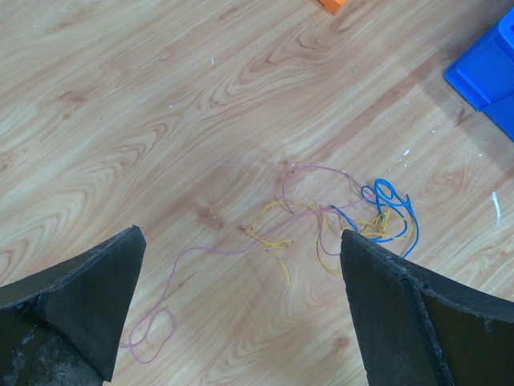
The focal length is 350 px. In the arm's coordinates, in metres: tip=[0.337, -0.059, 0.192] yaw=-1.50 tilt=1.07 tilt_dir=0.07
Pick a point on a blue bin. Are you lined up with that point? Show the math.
Blue bin: pixel (512, 75)
Where the gripper would land if lowered vertically: (238, 250)
Offset right in the image: about 0.243 m
Offset up in the image: about 0.155 m
Image right, in the arm's axes = (cos(yaw), sin(yaw)) = (cos(-1.50), sin(-1.50)) = (0.071, -0.997)
Image up, in the arm's axes = (-sin(yaw), cos(yaw)) = (0.997, 0.071)
Move = offset right * image right + offset up * image up = 0.243 * (0.071, -0.997) + 0.155 * (0.997, 0.071) = (0.172, -0.231) m
New position = tip + move = (0.337, -0.059) + (0.172, -0.231) = (0.509, -0.290) m
Distance to move = sqrt(0.172^2 + (-0.231)^2) = 0.288 m
Lined up (within 0.02 m)? 0.288 >= 0.02, so no
